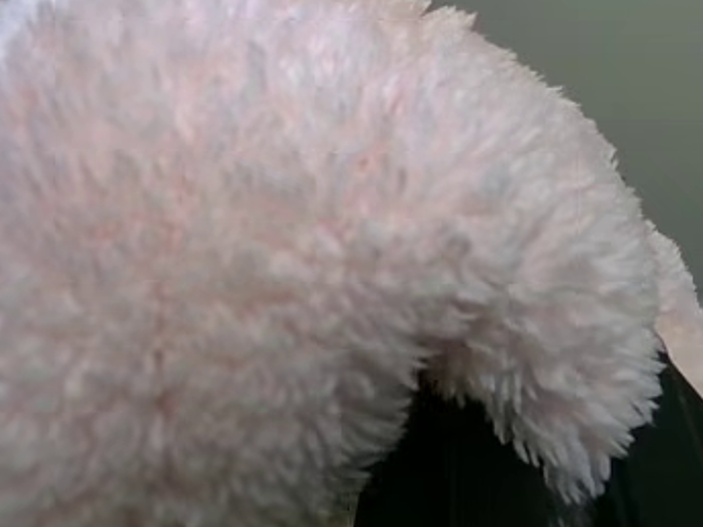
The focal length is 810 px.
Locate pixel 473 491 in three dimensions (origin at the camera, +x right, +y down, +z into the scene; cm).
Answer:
(0.9, 1.7, 6.0)

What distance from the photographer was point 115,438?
0.210ft

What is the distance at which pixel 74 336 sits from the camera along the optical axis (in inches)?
2.54

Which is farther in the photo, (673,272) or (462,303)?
(673,272)

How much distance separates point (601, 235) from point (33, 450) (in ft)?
0.156

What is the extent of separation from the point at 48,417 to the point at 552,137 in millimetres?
46

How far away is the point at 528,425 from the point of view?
0.063m

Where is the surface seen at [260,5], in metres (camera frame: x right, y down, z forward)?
(-0.008, -0.023, 0.071)

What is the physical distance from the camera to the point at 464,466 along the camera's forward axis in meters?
0.062

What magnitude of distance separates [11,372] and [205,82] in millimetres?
27

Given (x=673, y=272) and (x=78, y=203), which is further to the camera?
(x=673, y=272)

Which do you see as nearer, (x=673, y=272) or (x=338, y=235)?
(x=338, y=235)

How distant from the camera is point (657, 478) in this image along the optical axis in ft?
0.203

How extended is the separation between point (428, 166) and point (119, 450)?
32 millimetres

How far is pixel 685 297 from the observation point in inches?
4.04

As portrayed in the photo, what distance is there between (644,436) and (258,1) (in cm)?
5.0

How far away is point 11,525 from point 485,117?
4.9 cm

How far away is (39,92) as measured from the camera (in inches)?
2.71

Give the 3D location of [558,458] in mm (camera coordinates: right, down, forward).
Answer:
(16, 16, 63)

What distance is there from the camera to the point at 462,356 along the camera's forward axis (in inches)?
2.51

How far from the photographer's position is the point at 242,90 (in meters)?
0.066
